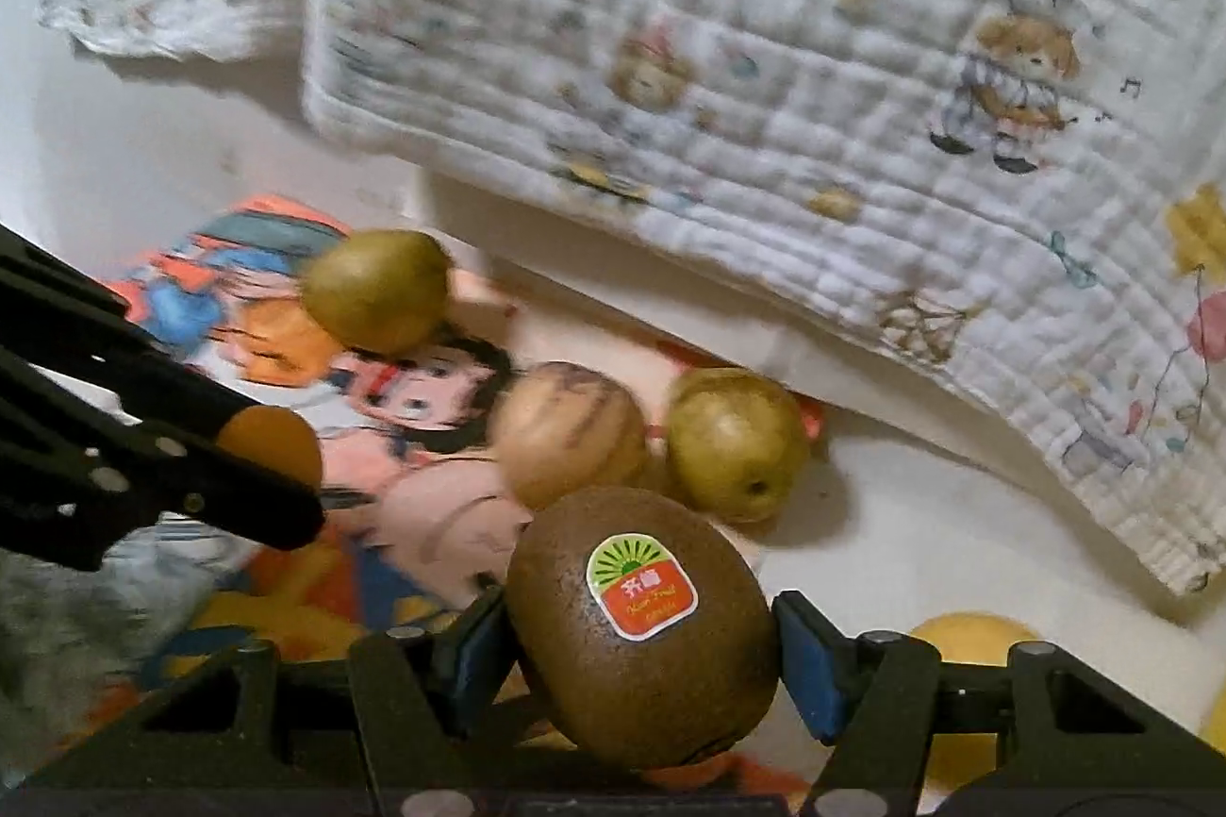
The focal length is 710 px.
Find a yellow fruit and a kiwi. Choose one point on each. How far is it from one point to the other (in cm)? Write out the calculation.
Yellow fruit: pixel (378, 289), depth: about 27.4 cm
Kiwi: pixel (639, 617), depth: about 11.6 cm
Offset in the image plane: about 14.3 cm
Depth offset = 27.4 - 11.6 = 15.8 cm
Total distance = sqrt(offset in the image plane^2 + depth offset^2) = sqrt(14.3^2 + 15.8^2) = 21.3 cm
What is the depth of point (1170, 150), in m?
0.16
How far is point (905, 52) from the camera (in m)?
0.19
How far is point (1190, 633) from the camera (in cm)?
24.3
